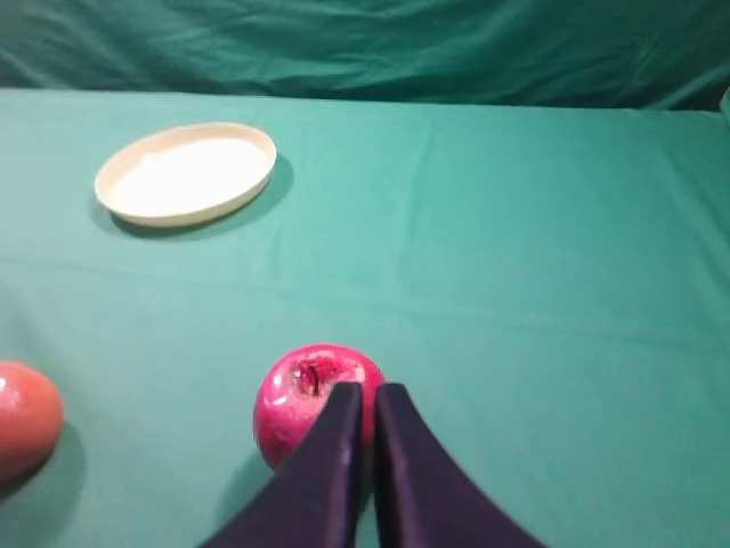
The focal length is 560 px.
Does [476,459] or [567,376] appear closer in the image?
[476,459]

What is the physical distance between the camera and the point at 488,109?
2.211 feet

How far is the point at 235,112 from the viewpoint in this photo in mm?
724

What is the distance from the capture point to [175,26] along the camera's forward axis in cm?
76.2

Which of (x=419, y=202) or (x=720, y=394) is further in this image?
(x=419, y=202)

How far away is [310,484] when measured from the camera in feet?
0.261

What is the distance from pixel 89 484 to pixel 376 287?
24.0 centimetres

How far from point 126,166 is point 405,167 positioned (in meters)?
0.304

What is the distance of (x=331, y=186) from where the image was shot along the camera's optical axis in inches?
22.62

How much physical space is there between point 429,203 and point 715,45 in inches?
15.23

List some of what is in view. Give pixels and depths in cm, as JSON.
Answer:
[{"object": "green tabletop", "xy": [513, 287], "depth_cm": 44.5}, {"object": "yellow plate", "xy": [185, 171], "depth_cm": 61.6}, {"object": "apple", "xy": [306, 402], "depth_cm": 29.7}]

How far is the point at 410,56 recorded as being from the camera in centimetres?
69.8

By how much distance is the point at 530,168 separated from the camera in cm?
57.0

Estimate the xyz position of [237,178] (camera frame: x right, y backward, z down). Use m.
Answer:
(-0.133, -0.596, -0.091)

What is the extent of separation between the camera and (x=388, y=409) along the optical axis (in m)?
0.102

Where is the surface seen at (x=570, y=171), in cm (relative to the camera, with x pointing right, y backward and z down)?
(20.5, -55.9, -9.2)

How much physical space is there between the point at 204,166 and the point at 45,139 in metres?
0.245

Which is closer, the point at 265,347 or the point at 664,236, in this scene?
the point at 265,347
